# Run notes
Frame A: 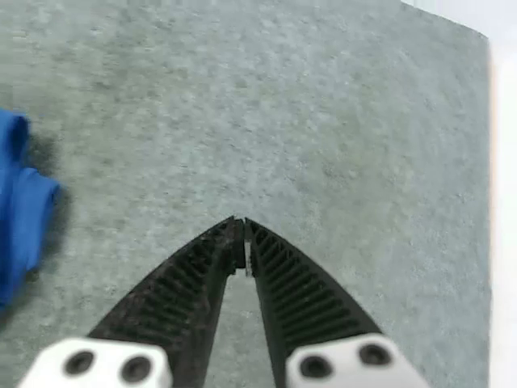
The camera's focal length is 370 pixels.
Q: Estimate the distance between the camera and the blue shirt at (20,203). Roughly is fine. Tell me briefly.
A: Around 9 in.
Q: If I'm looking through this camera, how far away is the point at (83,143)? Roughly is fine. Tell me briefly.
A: 10 in.
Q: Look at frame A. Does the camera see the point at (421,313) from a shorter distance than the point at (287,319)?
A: No.
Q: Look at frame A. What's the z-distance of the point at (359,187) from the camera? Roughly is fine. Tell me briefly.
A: About 14 in.
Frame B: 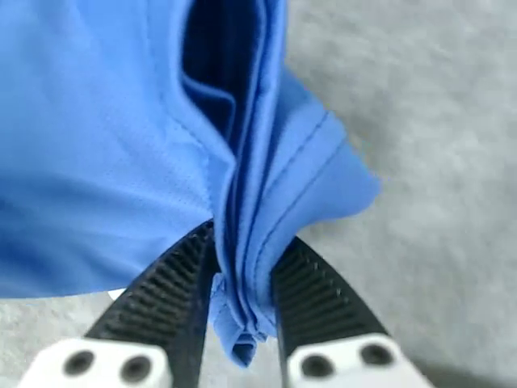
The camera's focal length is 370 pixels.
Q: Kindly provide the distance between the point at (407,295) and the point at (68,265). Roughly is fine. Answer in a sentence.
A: It's about 8 in.
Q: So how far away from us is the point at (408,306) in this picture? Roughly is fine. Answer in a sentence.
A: Its depth is about 9 in.
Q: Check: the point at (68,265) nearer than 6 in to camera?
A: No.
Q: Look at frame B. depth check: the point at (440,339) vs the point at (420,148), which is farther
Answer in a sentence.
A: The point at (440,339) is deeper.
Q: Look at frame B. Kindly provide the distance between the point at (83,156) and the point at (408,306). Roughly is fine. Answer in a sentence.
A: I'd say 8 in.
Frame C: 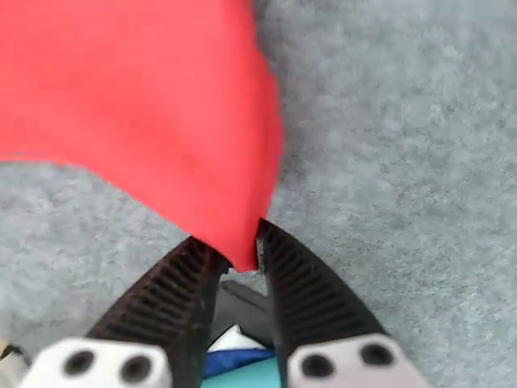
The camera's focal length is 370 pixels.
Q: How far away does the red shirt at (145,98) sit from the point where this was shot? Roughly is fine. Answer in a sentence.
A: It's roughly 6 in from the lens.
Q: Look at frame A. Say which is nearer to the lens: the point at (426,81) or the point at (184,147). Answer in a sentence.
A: I'd say the point at (184,147).
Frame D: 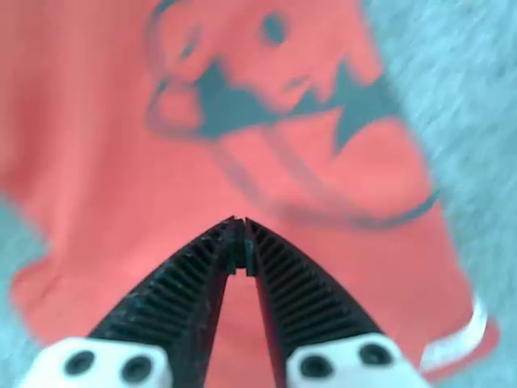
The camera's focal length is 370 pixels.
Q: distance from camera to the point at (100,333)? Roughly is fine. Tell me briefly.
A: Depth: 3 in.
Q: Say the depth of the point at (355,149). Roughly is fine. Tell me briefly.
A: Roughly 6 in.
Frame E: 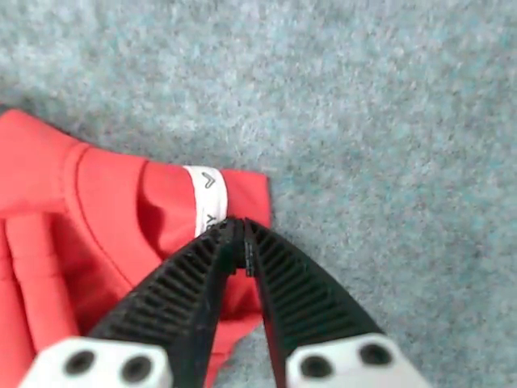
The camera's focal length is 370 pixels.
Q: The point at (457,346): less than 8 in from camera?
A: Yes.
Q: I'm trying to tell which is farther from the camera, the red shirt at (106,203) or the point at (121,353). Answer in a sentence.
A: The red shirt at (106,203) lies farther out.
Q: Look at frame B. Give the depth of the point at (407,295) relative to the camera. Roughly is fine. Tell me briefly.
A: About 9 in from the camera.
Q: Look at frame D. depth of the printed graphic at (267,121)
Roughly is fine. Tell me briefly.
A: Around 6 in.
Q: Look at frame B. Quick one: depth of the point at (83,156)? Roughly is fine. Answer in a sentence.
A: The point at (83,156) sits about 7 in away.
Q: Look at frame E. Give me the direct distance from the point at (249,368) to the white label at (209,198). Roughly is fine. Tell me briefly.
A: Best guess: 3 in.
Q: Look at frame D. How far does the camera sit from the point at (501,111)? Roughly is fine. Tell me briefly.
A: 6 in or so.
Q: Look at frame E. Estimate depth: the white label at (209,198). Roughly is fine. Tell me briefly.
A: 5 in from the camera.
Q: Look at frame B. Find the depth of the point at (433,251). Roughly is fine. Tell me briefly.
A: Roughly 8 in.
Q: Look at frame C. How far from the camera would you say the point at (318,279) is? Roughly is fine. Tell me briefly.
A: 4 in from the camera.
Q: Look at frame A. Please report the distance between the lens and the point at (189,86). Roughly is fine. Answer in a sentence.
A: It's about 12 in away.
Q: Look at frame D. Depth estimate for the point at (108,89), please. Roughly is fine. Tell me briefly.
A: Somewhere near 6 in.
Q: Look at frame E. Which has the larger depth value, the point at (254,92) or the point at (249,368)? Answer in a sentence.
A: The point at (249,368) is deeper.
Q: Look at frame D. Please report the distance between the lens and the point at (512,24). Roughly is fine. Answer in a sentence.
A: I'd say 5 in.
